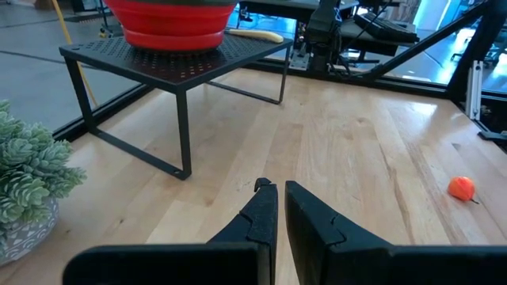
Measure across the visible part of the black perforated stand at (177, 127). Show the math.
True size ≈ 16.7 cm
Edges: (176, 54), (179, 178)
Size in the image = sqrt((179 - 176)^2 + (178 - 54)^2) = 124 px
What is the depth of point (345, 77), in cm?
72.3
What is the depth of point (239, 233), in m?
0.063
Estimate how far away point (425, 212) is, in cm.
33.1
